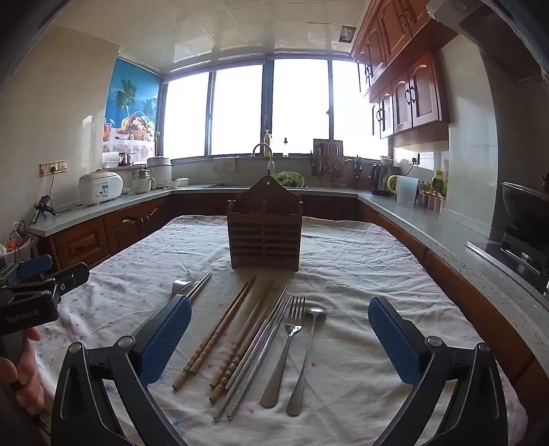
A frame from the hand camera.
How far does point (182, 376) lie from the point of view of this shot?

From where the picture was taken, point (182, 376) is about 0.17 m away.

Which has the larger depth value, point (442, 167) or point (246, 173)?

Seen from the camera, of point (442, 167) and point (246, 173) the further one is point (246, 173).

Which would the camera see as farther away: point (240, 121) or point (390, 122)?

Ranking point (240, 121) and point (390, 122) by depth, the farther comes out as point (240, 121).

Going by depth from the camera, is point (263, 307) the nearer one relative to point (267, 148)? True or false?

true

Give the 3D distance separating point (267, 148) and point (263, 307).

A string stretched from point (267, 148) to point (263, 307) would measure 1.82 m.

